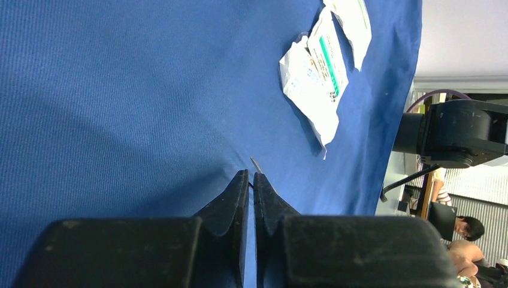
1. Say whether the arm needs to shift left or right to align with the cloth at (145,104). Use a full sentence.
To bring the tool in line with the cloth at (145,104), nudge it left.
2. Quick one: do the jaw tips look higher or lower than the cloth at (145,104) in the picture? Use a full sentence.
In the picture, the jaw tips appear lower than the cloth at (145,104).
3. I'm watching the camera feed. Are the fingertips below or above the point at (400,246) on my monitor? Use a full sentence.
The fingertips appear above the point at (400,246) in the image.
